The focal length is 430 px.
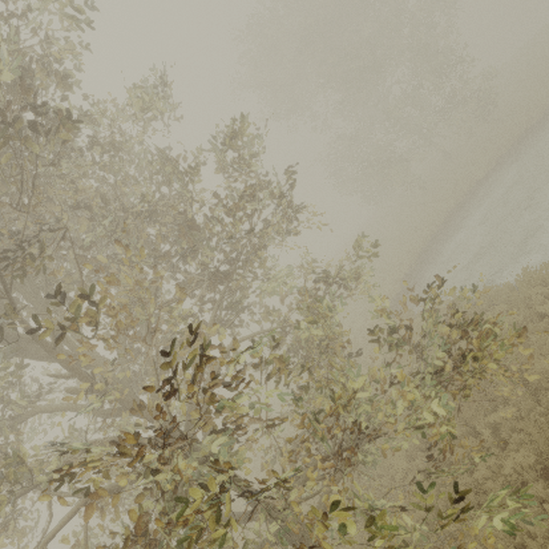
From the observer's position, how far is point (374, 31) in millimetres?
27822

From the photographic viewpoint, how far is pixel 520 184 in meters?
20.6

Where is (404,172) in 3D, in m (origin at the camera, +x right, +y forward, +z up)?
(8.26, 29.31, 6.37)

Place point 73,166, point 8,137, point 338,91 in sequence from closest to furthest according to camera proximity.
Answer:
1. point 8,137
2. point 73,166
3. point 338,91

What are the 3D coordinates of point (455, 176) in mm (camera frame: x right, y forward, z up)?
(11001, 28182, 5815)

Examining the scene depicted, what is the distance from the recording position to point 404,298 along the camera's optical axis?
8041mm

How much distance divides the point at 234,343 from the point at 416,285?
17454mm

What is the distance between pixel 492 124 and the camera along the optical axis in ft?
95.9

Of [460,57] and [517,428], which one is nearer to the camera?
[517,428]

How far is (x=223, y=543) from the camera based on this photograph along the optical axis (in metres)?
2.99

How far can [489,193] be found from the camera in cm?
2278

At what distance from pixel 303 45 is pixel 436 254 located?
14.3 metres

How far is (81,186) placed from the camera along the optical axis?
6.86 metres

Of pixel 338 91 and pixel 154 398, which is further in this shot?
pixel 338 91

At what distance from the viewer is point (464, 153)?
31768 millimetres

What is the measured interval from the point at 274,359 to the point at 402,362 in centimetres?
1032

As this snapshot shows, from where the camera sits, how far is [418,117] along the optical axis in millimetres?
29746

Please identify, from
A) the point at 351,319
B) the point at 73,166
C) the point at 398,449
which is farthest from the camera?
the point at 351,319

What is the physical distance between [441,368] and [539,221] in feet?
41.7

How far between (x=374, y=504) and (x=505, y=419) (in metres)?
4.21

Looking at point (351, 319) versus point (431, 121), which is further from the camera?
point (431, 121)
